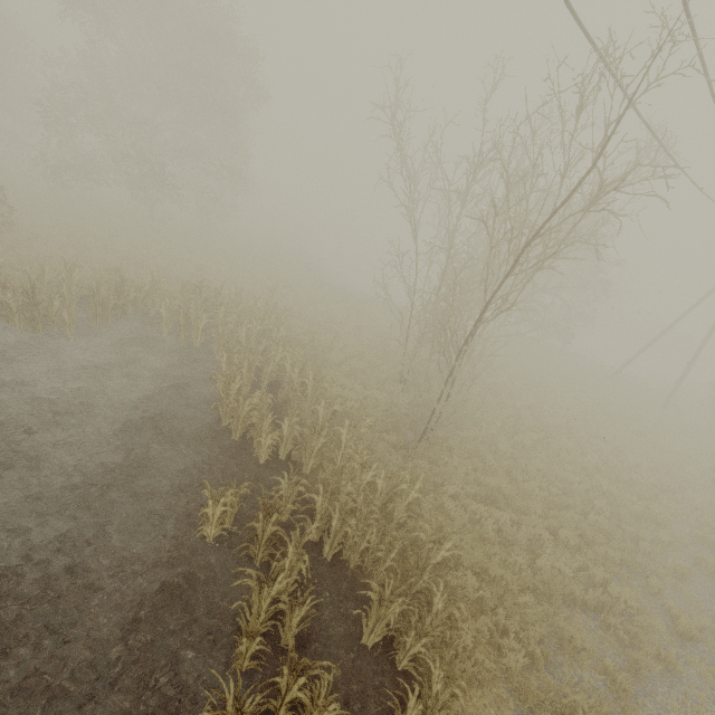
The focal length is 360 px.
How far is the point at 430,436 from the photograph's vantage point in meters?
11.9

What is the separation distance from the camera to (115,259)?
18.4m

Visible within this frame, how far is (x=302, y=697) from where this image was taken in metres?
4.75

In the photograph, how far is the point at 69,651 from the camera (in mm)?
5328

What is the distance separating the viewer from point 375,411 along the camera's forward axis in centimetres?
1315

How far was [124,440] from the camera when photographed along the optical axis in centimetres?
912

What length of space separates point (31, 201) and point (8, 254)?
41.0 feet

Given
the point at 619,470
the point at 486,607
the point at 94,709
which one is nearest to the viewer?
the point at 94,709

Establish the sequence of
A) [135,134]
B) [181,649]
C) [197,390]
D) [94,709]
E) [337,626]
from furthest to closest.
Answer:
[135,134], [197,390], [337,626], [181,649], [94,709]

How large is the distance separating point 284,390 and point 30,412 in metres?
6.73

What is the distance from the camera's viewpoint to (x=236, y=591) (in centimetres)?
670

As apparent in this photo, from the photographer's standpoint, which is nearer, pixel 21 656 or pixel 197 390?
pixel 21 656

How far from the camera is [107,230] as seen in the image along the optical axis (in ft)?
77.9

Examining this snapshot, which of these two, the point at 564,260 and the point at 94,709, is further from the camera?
the point at 564,260

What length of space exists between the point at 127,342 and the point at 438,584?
42.1ft

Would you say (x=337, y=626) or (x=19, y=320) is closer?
(x=337, y=626)

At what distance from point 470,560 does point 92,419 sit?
10143mm

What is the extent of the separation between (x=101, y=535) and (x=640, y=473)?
60.8 feet

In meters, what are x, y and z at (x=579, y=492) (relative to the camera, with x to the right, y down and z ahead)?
(7.68, 4.66, 12.38)

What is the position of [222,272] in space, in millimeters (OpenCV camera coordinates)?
(-8643, -5487, 22953)

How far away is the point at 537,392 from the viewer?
1948 centimetres

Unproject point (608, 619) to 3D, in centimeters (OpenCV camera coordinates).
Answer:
(552, 577, 787)
